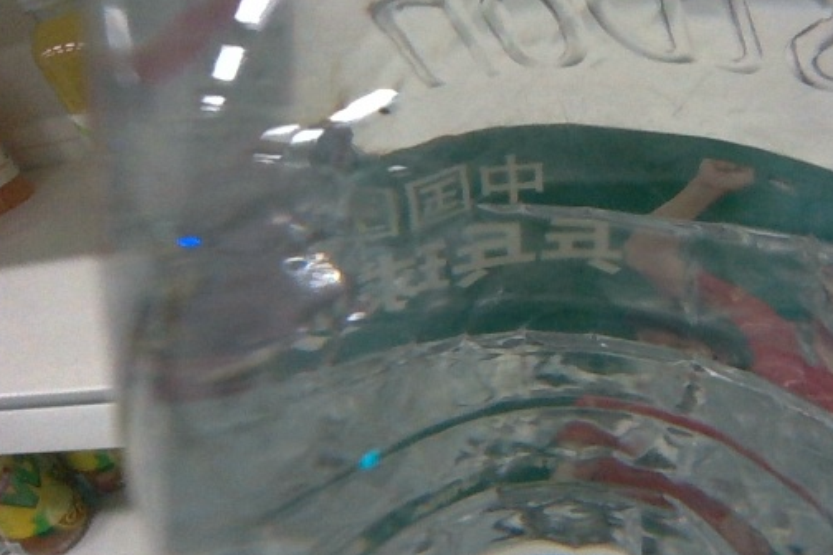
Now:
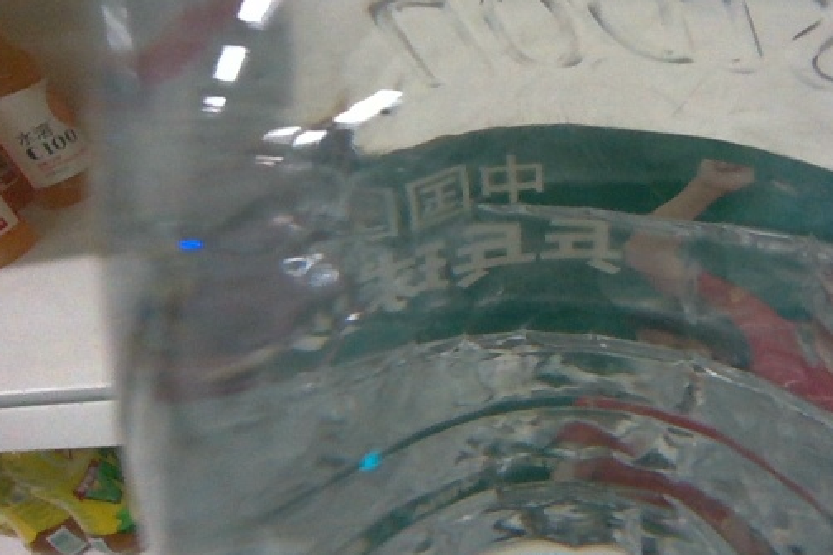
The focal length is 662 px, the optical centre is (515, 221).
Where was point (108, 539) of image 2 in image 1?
[24, 543]
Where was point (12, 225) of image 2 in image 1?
out of view
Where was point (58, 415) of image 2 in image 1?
out of view
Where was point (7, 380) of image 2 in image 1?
out of view
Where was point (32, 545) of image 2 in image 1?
out of view
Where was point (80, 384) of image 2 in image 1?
out of view
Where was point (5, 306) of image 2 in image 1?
out of view
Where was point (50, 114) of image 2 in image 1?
out of view
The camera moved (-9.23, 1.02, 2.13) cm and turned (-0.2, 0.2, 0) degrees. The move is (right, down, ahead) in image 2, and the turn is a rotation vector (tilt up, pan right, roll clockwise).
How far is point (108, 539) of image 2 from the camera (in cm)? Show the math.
Match in image 1: (24, 543)
Lens distortion: small
Corrected for the turn = (24, 543) rotated by (0.2, -0.2, 0) degrees = (21, 541)
Parallax in x = 21 - 108 = -87 px
Pixels from centre = 21 - 515 = -494 px
Depth = (focal length * move right - pixels from centre * move ahead) / parallax = (662 * (-9.23) - (-494) * 2.13) / (-87) = (-6110.26 - (-1052.22)) / (-87) = -5058.04 / (-87) = 58.1 cm
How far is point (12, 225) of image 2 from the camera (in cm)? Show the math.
Match in image 1: out of view, so can't triangulate
Estimated depth ~ 51.8 cm
